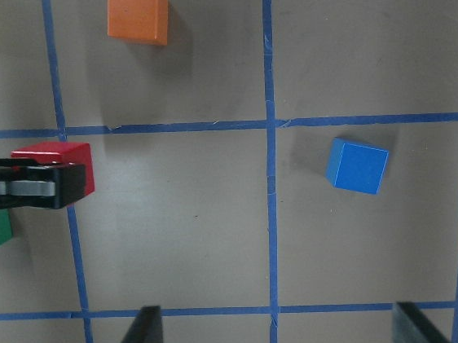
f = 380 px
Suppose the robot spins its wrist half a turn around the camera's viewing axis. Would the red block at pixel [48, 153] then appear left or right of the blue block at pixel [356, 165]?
Right.

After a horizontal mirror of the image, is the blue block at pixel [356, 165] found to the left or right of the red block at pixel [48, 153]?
Left.

